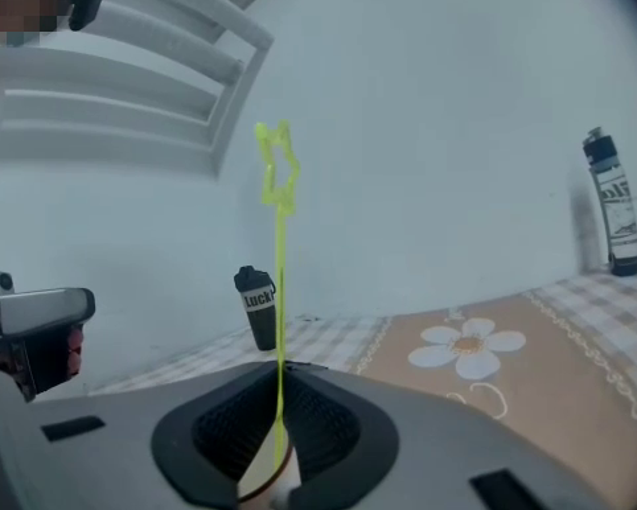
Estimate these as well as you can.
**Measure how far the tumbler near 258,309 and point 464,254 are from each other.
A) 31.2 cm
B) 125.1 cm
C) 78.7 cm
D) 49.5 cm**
D

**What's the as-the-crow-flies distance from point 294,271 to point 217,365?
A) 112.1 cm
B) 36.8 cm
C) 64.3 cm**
B

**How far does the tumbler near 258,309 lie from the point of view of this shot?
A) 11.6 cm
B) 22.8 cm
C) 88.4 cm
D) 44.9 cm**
D

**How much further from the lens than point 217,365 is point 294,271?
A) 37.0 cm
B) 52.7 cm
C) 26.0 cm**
C

